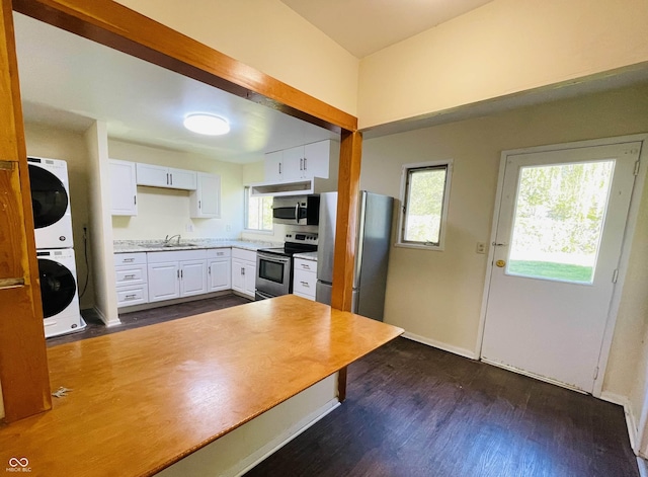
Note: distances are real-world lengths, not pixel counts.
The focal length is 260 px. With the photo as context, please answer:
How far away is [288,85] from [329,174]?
2.19 meters

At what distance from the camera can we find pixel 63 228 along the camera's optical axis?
104 inches

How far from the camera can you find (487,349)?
8.57 ft

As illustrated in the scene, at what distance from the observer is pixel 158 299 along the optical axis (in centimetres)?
363

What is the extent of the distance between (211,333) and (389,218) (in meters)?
2.38

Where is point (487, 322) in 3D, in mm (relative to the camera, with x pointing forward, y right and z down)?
(2594, 1626, 836)

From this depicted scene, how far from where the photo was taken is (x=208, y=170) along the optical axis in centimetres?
458

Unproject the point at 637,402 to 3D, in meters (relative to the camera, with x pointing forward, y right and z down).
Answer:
(1.82, 2.18, 1.14)

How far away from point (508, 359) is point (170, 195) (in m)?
4.93

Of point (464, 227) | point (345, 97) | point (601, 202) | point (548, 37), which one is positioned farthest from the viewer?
point (464, 227)

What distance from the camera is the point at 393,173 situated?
3170mm

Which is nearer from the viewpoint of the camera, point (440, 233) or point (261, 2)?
point (261, 2)

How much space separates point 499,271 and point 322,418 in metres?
2.07

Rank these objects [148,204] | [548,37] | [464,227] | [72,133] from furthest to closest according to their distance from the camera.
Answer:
[148,204]
[72,133]
[464,227]
[548,37]

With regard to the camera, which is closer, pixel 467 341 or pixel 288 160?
pixel 467 341

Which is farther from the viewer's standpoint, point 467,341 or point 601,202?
point 467,341

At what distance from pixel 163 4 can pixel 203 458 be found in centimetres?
182

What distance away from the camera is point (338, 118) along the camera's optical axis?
4.75 feet

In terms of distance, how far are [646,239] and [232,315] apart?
2.95 metres

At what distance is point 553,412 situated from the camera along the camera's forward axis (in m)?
1.96

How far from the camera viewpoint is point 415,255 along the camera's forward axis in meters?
3.04

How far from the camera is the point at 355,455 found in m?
1.55

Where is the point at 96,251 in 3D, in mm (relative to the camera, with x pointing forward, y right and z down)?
(3199, -2789, 161)
